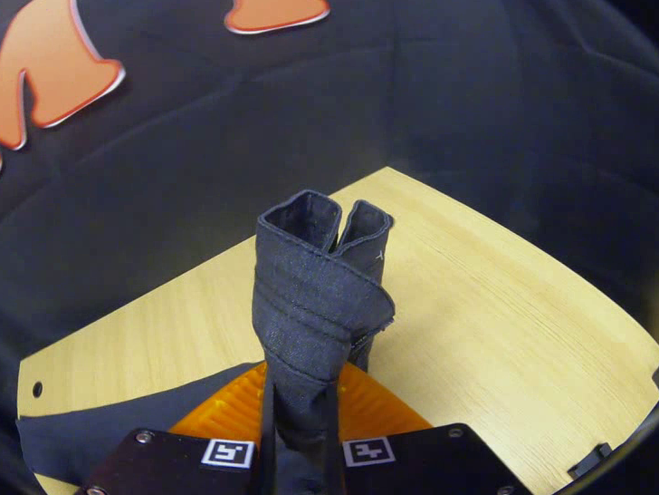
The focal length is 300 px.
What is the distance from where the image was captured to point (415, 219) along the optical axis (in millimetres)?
512

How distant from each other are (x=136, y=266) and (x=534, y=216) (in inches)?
42.37

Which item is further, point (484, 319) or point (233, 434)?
point (484, 319)

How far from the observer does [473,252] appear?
0.426m

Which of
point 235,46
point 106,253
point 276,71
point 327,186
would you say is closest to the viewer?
point 235,46

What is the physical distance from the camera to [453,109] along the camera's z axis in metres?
0.537

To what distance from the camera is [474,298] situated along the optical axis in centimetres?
36.2

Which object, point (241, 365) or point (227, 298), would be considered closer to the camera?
point (241, 365)

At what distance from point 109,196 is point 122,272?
188mm

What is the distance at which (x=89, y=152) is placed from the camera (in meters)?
0.284

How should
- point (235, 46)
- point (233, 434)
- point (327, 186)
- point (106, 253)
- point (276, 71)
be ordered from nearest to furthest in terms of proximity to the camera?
1. point (233, 434)
2. point (235, 46)
3. point (276, 71)
4. point (106, 253)
5. point (327, 186)

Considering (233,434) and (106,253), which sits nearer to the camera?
(233,434)

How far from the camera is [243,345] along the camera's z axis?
1.240ft

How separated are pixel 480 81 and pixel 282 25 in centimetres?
45.4

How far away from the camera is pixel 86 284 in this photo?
0.415 m

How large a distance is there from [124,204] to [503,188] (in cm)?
88.8

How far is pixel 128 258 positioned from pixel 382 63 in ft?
2.080

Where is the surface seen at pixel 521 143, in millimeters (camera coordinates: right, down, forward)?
(523, -301, 593)

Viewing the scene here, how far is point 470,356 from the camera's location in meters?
0.300

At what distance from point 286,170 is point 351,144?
150mm

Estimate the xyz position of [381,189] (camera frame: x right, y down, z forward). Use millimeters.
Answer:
(115, -140, 607)

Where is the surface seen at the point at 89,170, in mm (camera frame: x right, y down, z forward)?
(-350, -129, 301)

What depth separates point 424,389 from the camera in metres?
0.284
